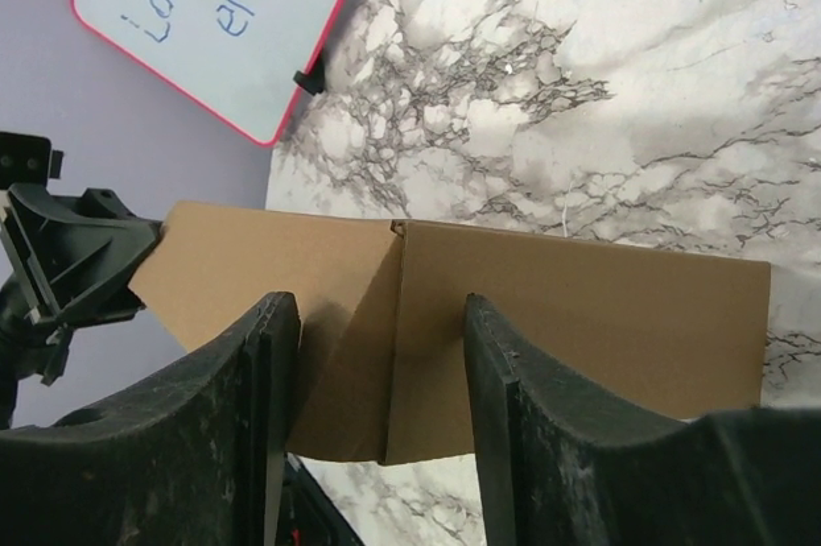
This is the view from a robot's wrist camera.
How far away from the fingertips is the cardboard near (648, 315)? Give it in mm. Roughly is fine. -> 98 mm
